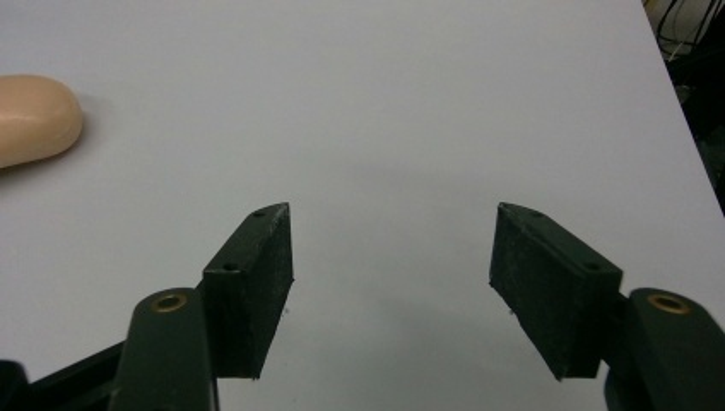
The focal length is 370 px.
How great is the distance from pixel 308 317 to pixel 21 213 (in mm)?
132

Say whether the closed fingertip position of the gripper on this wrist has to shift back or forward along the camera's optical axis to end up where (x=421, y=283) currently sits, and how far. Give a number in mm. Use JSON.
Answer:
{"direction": "forward", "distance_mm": 28}

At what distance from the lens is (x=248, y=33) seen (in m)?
0.248

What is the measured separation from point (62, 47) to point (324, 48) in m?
0.165

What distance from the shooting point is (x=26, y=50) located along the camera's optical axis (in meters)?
0.229

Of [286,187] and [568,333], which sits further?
[286,187]

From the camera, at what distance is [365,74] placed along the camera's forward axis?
0.222 meters

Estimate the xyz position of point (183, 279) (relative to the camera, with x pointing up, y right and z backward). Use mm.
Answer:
(-28, -67, -139)

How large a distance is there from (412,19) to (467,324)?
0.717ft

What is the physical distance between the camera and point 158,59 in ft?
0.744

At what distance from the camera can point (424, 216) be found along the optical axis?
0.160m

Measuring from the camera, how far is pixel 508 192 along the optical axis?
0.554 ft

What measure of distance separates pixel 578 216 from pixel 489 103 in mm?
81

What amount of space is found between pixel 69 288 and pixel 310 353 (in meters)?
0.093

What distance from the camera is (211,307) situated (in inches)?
2.61

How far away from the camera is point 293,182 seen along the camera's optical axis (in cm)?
17.0

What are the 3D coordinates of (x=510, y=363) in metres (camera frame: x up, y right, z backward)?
(-0.053, 0.050, -0.124)

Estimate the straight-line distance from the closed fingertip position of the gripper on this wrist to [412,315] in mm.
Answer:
40

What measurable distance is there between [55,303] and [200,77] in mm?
139

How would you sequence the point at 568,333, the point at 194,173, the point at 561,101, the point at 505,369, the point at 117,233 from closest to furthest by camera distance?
the point at 568,333 → the point at 505,369 → the point at 117,233 → the point at 194,173 → the point at 561,101

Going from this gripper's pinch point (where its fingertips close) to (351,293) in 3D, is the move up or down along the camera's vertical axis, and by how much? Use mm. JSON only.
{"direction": "down", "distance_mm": 26}

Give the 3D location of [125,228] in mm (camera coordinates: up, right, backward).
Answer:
(-10, -97, -152)

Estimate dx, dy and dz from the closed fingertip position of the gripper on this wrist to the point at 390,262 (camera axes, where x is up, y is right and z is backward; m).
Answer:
(-0.016, 0.002, -0.033)

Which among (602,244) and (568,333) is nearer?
(568,333)

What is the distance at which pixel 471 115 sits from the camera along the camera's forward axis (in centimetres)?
20.1

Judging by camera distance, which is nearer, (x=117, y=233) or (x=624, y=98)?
(x=117, y=233)

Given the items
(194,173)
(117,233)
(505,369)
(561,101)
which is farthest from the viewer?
(561,101)
